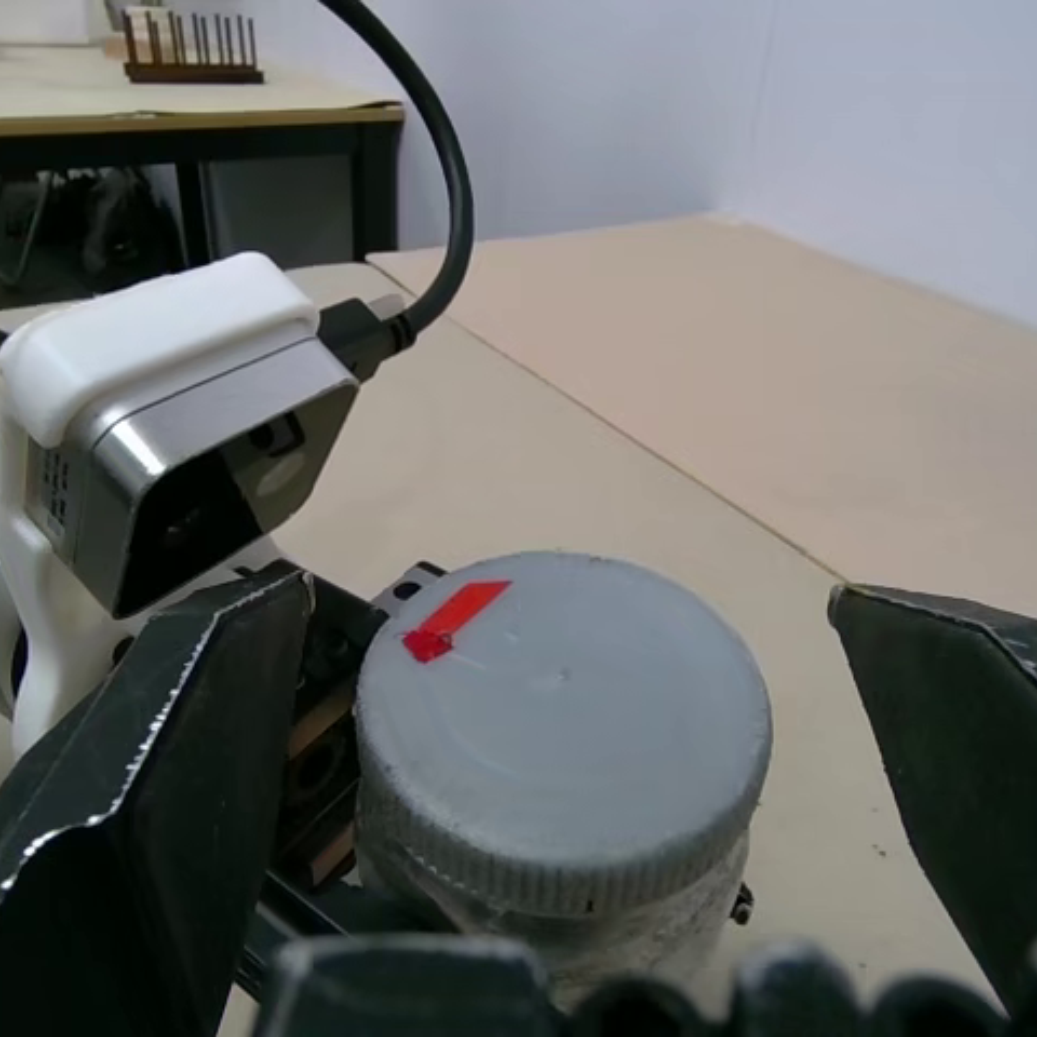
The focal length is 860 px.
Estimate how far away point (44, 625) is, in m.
0.136
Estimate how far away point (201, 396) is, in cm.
11.4
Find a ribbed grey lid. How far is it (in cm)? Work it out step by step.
Position in the image: (567, 765)
Endpoints: (359, 734), (770, 734)
Span in the image = 770 - 359 = 411 px
Physical span: about 4.4 cm
Distance from the camera = focal length * physical span / span in the image = 860 * 4.4 / 411 = 9.2 cm
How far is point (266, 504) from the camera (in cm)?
14.0
